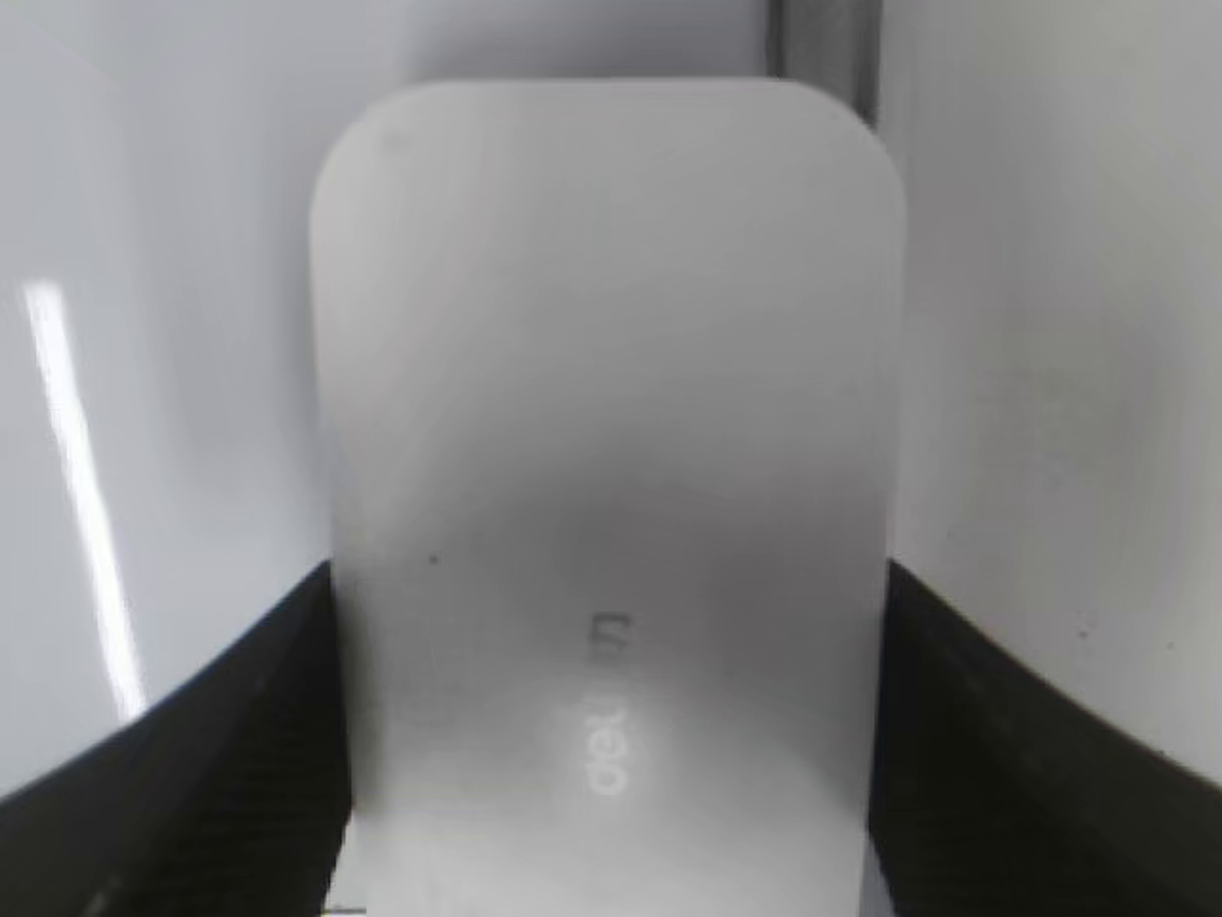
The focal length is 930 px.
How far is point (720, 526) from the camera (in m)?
0.101
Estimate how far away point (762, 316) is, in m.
0.098
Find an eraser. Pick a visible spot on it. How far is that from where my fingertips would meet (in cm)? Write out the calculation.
Where the fingertips would meet: at (606, 620), depth ≈ 12.1 cm
Eraser: at (602, 344), depth ≈ 9.8 cm
Ahead = object depth − fingertip depth = 9.8 − 12.1 = -2.3 cm
Right of the fingertips ≈ 0.0 cm
Down from the fingertips ≈ -3.4 cm
Straight-line distance = √(ahead² + right² + down²) = √((-2.3)² + 0.0² + (-3.4)²) = 4.1 cm
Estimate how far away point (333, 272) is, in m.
0.098
